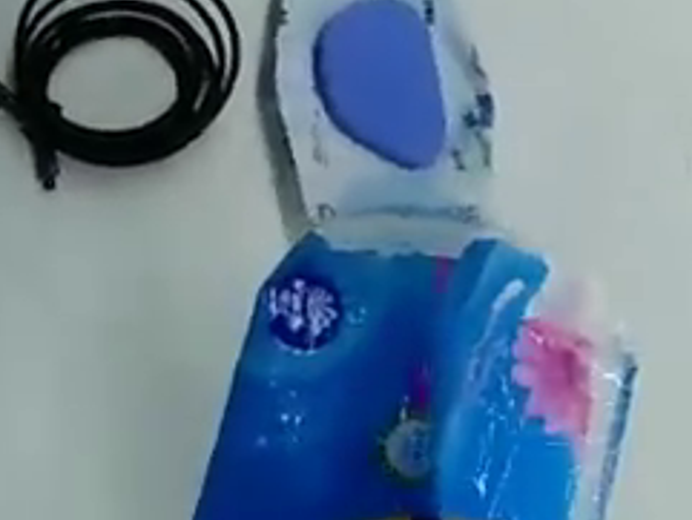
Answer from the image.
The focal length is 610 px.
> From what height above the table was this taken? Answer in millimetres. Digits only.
275
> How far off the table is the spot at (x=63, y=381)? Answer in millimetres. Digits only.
0
